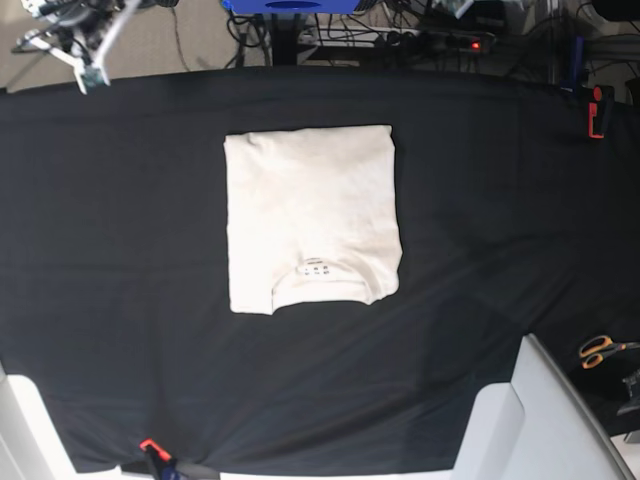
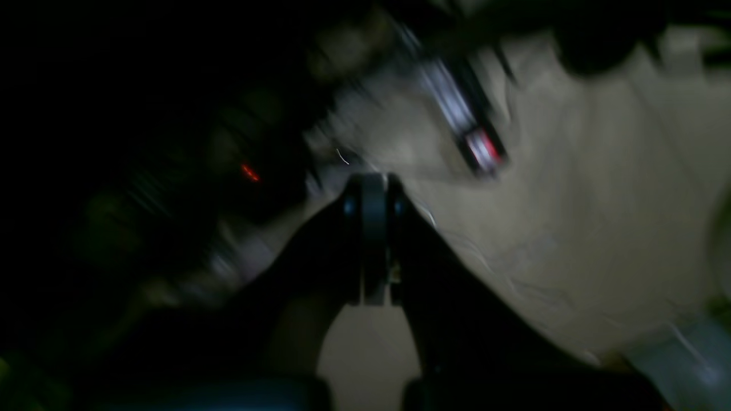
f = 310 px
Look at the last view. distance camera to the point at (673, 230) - 25.2 cm
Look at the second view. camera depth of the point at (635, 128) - 22.2 cm
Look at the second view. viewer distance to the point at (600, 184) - 23.9 cm
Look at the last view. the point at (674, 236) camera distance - 25.3 cm
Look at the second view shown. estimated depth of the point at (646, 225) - 25.1 cm
